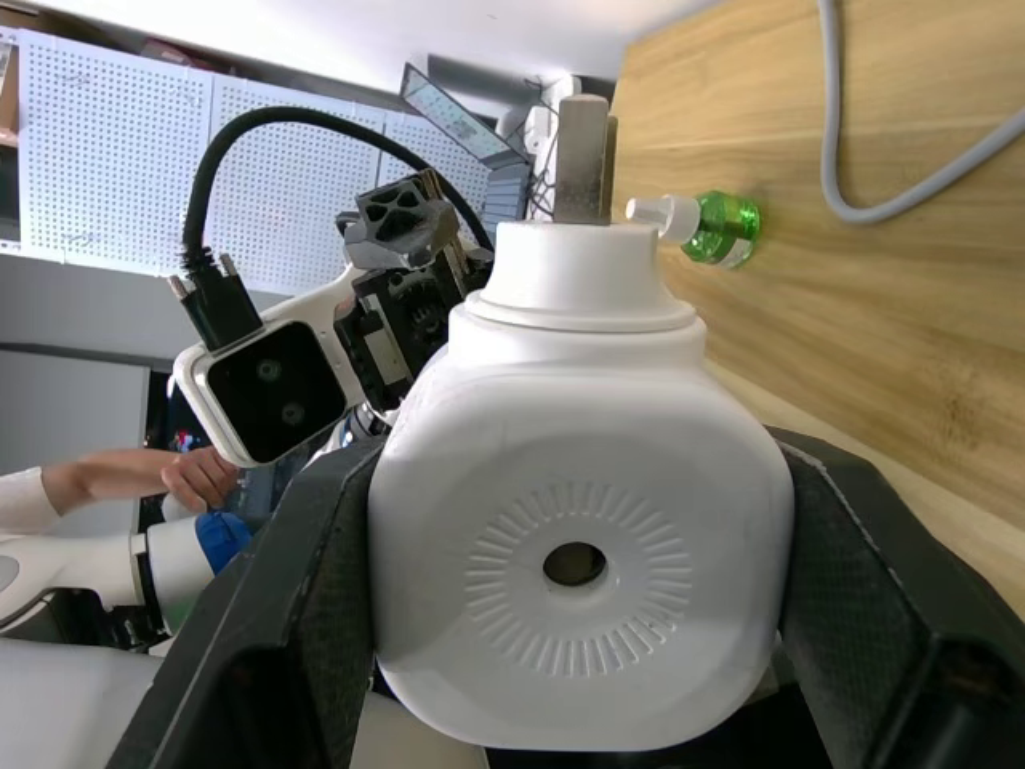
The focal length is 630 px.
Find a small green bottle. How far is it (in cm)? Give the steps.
Location: (713, 225)
Endpoints: (628, 205), (754, 239)
Apparent size = √((754 − 628)² + (239 − 205)²) = 131 px
Real size ≈ 7.9 cm
Distance from the camera = focal length × real size / apparent size = 630 × 7.9 / 131 = 38.0 cm
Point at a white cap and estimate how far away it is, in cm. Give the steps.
Location: (675, 215)
Endpoints: (628, 219), (699, 219)
Apparent size = 699 − 628 = 71 px
Real size ≈ 4.2 cm
Distance from the camera = focal length × real size / apparent size = 630 × 4.2 / 71 = 37.3 cm
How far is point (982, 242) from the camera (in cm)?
24.3
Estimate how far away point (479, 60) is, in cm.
85.9
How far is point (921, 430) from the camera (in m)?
0.259
